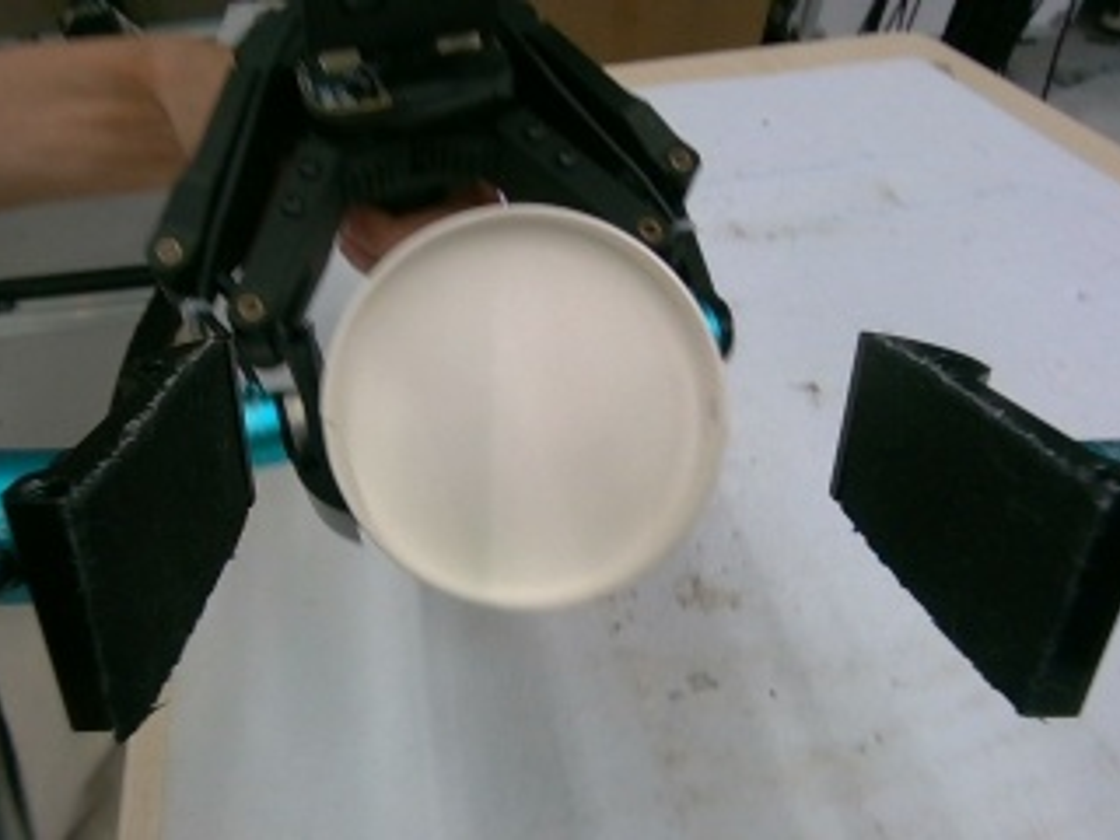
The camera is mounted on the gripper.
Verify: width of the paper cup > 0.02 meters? Yes
